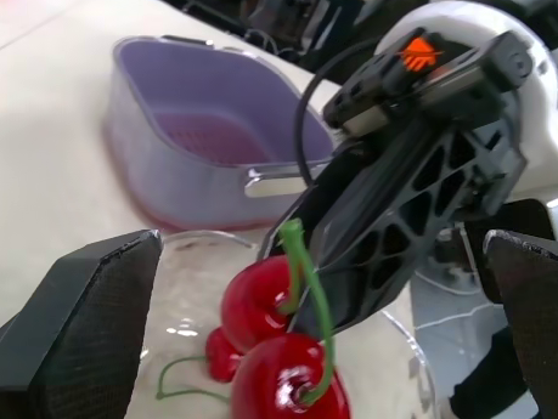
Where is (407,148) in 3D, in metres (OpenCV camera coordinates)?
(0.035, -0.016, 0.128)

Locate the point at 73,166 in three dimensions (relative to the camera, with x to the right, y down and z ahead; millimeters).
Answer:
(-143, -29, 334)

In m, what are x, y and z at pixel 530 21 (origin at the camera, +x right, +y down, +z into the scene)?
(0.083, -0.062, 0.157)

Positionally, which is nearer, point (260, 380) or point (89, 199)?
point (260, 380)

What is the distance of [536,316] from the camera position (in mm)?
83

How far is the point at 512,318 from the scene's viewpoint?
0.094 m

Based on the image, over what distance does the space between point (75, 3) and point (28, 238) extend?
350 mm

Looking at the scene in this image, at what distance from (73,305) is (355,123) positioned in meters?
0.109

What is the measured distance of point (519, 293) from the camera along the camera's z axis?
89 millimetres

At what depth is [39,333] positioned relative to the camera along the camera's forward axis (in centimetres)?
6.0

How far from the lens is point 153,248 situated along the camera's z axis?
96mm

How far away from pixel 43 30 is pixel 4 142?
0.589 ft

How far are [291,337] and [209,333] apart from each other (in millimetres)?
171

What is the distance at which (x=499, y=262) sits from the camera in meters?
0.099

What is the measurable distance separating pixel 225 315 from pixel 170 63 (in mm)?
319

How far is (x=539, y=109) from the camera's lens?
0.141 meters

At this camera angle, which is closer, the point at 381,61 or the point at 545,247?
the point at 545,247

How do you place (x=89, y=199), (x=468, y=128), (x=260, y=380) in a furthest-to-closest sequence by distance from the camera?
(x=89, y=199) → (x=468, y=128) → (x=260, y=380)

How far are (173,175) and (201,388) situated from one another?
12.3 cm

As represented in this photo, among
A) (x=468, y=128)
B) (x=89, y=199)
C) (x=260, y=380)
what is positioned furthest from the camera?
(x=89, y=199)

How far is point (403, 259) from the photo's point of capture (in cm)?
12.4

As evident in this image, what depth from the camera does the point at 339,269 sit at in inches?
4.59

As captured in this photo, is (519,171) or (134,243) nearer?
(134,243)
